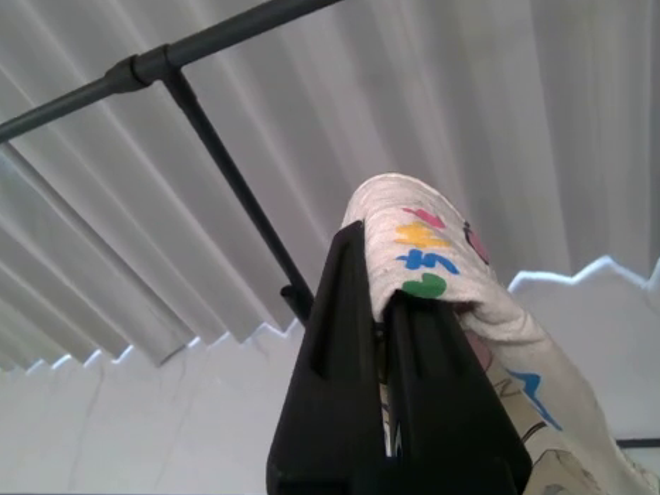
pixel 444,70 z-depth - 3.6 feet
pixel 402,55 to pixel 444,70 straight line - 0.3 feet
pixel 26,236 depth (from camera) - 5.3 feet
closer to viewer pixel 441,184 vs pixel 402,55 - pixel 402,55
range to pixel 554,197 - 4.1 feet
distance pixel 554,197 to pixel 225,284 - 3.7 feet
